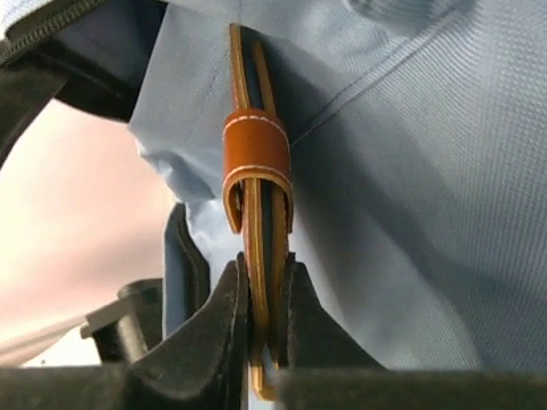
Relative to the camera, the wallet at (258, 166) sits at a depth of 5.0 inches.
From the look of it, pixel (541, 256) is 3.8 inches from the camera.
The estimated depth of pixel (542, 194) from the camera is 3.6 inches.
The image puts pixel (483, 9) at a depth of 3.3 inches.
